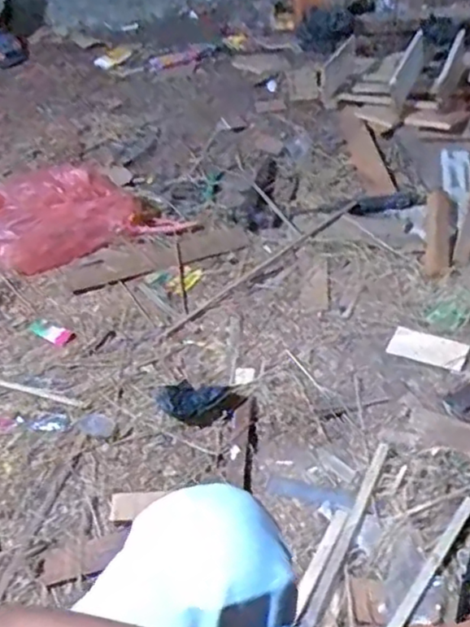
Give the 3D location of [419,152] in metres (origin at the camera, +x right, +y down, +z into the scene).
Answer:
(0.397, -0.345, 1.387)

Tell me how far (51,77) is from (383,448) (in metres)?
1.24

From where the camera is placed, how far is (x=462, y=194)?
1260 millimetres

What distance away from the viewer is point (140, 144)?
151.0 centimetres

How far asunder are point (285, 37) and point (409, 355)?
47.11 inches

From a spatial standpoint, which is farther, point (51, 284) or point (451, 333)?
point (51, 284)

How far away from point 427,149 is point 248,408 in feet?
2.43

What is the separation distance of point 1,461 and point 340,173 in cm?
89.8

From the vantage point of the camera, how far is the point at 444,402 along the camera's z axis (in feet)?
3.15

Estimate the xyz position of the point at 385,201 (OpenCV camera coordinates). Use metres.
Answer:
(0.304, -0.226, 1.299)

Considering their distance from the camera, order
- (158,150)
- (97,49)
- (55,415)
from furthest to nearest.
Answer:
1. (97,49)
2. (158,150)
3. (55,415)

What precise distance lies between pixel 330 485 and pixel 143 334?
418 mm

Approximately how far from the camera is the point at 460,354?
103.2 centimetres

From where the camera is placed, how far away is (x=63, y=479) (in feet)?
3.12

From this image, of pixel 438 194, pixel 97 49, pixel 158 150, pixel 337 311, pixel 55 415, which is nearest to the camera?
pixel 55 415

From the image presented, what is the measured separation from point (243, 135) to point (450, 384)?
829 millimetres

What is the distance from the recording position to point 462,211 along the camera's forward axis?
1231 mm

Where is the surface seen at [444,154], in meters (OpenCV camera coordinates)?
(0.434, -0.328, 1.339)

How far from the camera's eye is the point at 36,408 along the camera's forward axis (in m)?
1.04

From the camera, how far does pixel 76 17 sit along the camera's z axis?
1.79 m

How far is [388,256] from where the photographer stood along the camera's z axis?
47.09 inches

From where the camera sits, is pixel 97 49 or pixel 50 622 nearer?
pixel 50 622

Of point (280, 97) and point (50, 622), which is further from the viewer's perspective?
point (280, 97)
